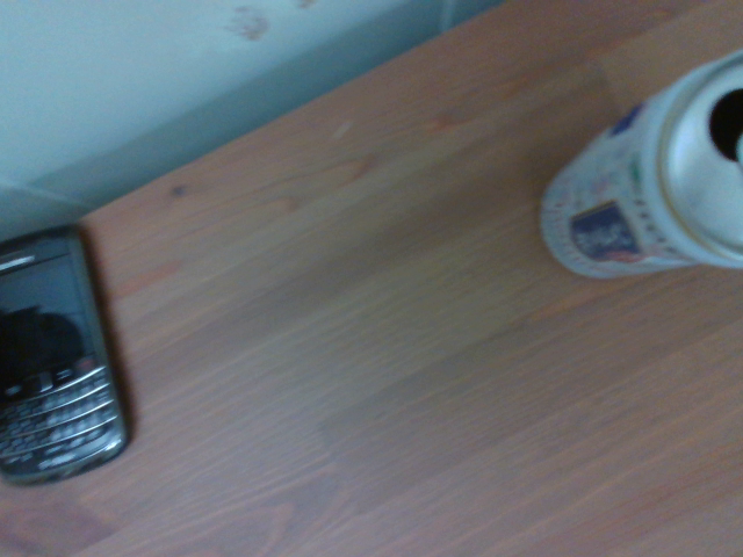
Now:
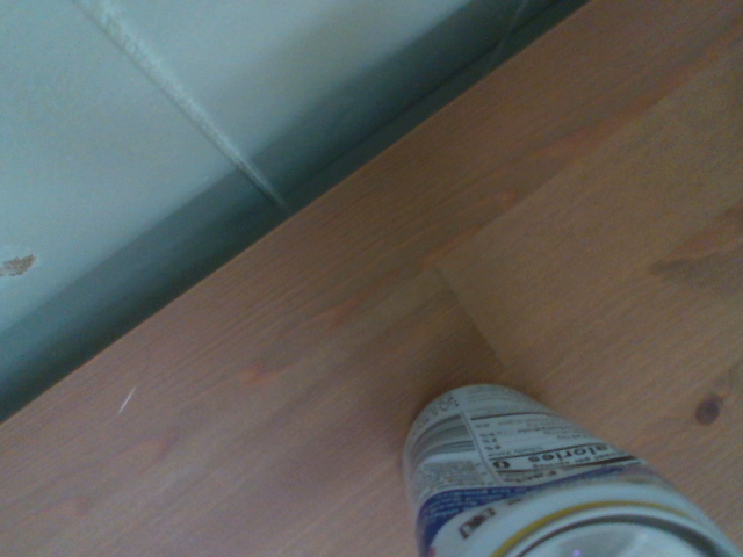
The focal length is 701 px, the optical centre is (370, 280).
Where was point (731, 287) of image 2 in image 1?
out of view
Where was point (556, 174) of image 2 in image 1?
[703, 1]
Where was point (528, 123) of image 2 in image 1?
out of view
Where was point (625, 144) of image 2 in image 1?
out of view
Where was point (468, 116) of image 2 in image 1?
out of view
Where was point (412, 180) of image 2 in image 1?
out of view
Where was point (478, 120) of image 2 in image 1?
out of view
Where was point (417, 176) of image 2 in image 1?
out of view
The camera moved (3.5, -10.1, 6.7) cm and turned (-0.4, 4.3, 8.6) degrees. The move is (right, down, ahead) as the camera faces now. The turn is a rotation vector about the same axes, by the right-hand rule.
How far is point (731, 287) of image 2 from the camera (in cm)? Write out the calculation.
Same point in image 1: out of view, so can't triangulate
Depth by eye ≈ 24.3 cm
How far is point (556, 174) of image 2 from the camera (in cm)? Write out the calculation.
Same point in image 1: (703, 1)
Lens distortion: small
With the camera's turn undone = (703, 1) rotated by (0.4, -4.3, -8.6) degrees = (598, -38)
Shift in y = -38 - 174 = -212 px
Pixels from centre = -38 - 280 = -318 px
Depth = (focal length · move down - pixels from centre · move ahead) / shift = (701 · (-10.1) - (-318) · 6.7) / (-212) = (-7080.1 - (-2130.6)) / (-212) = -4949.5 / (-212) = 23.3 cm
